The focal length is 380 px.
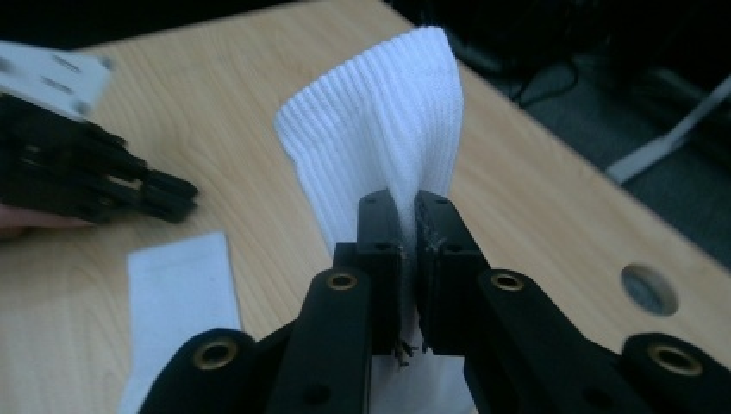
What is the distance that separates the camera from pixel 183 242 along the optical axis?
294mm

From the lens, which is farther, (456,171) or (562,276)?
(456,171)

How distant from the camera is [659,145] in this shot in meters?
1.350

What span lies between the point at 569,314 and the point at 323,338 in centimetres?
31.2

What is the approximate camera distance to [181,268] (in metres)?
0.282

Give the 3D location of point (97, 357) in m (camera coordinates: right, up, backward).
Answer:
(-0.177, -0.100, -0.245)

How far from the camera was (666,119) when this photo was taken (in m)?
1.410

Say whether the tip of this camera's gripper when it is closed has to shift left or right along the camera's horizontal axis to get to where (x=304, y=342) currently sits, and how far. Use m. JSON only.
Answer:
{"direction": "left", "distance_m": 0.018}

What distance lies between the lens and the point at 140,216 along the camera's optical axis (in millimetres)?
310

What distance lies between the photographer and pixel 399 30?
1.750 feet

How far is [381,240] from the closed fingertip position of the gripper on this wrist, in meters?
0.035

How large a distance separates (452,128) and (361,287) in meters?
0.061

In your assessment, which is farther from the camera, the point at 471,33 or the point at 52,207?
the point at 471,33

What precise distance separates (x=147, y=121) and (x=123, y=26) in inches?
9.09

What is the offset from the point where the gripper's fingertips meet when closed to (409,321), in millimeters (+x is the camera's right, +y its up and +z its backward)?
(2, -21, 23)

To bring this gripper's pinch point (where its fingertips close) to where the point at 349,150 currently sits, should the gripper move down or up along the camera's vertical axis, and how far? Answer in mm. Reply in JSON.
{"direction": "up", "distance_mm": 22}

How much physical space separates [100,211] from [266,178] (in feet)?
0.434

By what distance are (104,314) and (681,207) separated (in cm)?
156.0

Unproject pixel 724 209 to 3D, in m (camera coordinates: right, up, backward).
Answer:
(1.194, -0.010, -1.236)

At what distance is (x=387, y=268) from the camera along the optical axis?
75 millimetres

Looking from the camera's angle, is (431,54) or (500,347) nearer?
(500,347)

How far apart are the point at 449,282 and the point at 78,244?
32.2 cm

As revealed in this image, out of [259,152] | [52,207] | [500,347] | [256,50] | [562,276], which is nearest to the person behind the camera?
[500,347]

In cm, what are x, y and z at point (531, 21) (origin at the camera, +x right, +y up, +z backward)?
(57.0, 63.2, -127.1)

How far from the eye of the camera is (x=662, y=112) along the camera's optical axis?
4.635ft

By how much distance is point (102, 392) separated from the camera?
0.235 meters

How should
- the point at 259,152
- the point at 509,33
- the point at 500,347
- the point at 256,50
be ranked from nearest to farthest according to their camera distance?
the point at 500,347 < the point at 259,152 < the point at 256,50 < the point at 509,33
